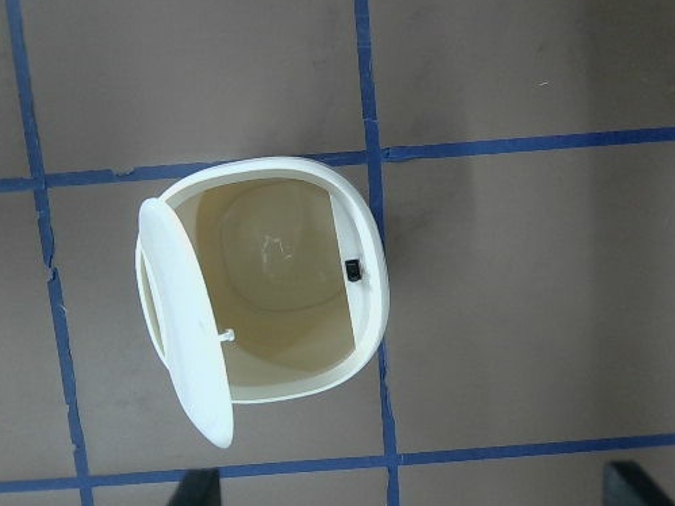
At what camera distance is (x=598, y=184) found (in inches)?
17.64

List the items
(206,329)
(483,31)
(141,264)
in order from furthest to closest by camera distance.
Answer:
(483,31) > (141,264) > (206,329)

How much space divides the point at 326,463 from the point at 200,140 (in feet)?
0.873

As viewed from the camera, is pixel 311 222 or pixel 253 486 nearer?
pixel 311 222

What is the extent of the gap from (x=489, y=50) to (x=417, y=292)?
0.181m

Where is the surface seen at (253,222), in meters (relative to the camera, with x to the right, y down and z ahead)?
(-0.061, -0.022, 0.457)

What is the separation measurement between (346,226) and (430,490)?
27.3cm

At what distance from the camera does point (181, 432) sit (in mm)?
494

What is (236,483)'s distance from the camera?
0.501 metres

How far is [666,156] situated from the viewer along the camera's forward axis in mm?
442

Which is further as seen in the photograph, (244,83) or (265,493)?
(265,493)

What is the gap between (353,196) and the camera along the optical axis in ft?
1.069

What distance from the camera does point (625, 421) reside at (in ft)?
1.582

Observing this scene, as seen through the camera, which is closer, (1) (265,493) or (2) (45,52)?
(2) (45,52)

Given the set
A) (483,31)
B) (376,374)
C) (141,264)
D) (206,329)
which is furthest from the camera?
(376,374)

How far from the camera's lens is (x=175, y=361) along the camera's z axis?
326 mm

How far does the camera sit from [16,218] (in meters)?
0.463

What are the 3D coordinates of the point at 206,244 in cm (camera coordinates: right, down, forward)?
(-9.3, -0.6, 45.0)

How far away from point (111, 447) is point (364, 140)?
0.309 m

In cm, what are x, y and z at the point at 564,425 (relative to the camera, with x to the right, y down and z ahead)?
(17.8, 13.6, 48.4)

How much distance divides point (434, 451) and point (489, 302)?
0.127 meters

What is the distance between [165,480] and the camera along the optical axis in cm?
50.3

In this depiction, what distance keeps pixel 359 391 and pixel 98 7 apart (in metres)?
0.334
